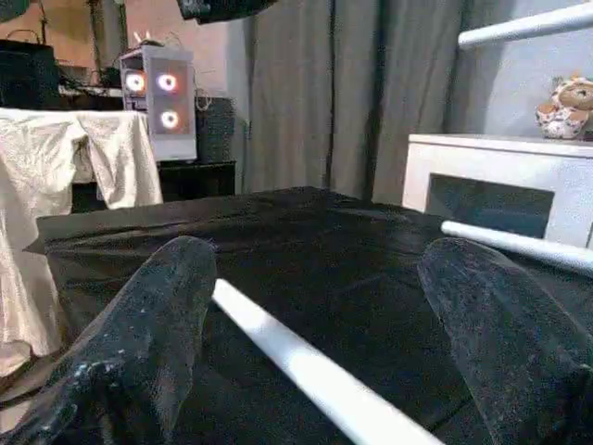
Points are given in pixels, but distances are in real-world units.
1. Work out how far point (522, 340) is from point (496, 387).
about 14 mm
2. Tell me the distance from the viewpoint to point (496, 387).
about 80 mm
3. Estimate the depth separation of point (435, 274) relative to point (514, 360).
about 25 mm
